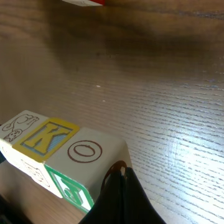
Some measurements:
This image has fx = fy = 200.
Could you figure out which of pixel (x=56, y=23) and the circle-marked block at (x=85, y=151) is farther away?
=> That's pixel (x=56, y=23).
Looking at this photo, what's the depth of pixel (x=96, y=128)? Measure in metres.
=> The depth is 0.244 m.
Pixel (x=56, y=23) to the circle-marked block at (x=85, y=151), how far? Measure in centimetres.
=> roughly 20.3 cm
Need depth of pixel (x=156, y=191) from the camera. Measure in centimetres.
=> I'd estimate 21.1 cm.
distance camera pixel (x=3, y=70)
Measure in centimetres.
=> Roughly 35.1 cm.
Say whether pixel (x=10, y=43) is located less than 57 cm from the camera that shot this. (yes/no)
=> yes
